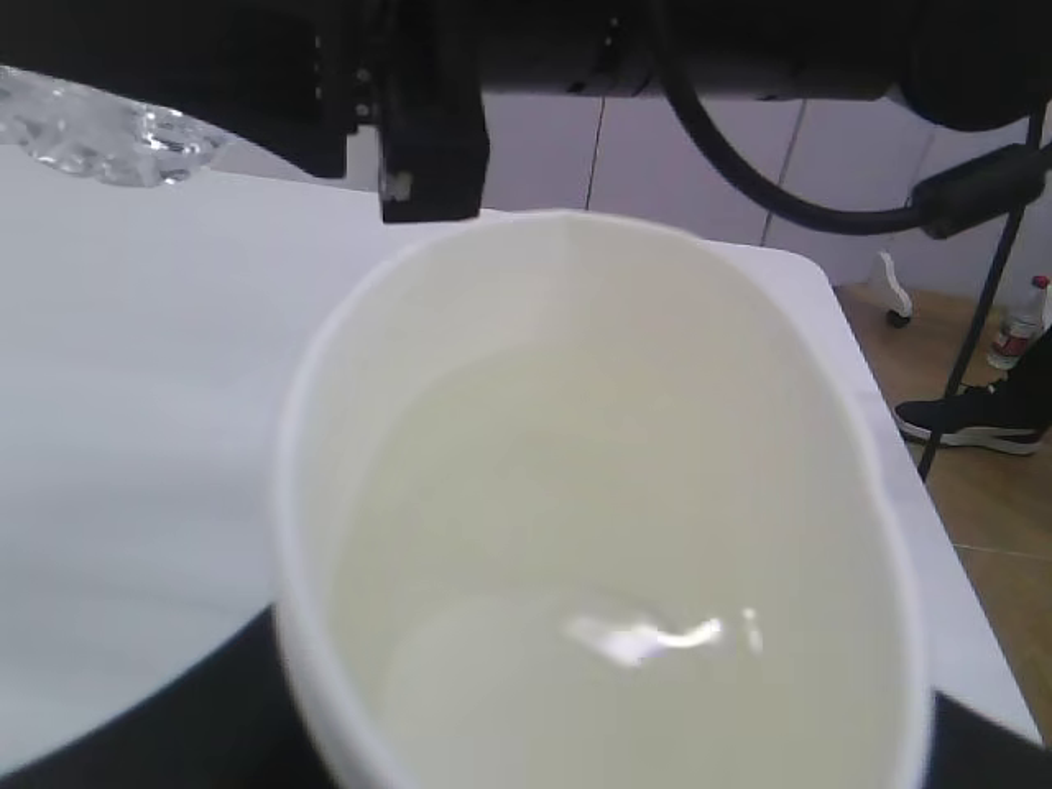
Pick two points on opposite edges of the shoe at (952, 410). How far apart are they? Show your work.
Actual size: about 27.5 cm
Edge pixels: (900, 404), (1024, 420)
Size in pixels = sqrt((1024 - 900)^2 + (420 - 404)^2) = 125 px
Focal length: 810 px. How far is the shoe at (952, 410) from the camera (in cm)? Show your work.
Depth = focal length * actual size / size in pixels = 810 * 27.5 / 125 = 178.2 cm
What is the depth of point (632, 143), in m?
1.84
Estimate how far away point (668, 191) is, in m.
1.90
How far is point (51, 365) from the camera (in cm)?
36.2
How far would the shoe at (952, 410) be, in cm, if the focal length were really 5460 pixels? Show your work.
Depth = focal length * actual size / size in pixels = 5460 * 27.5 / 125 = 1201.2 cm
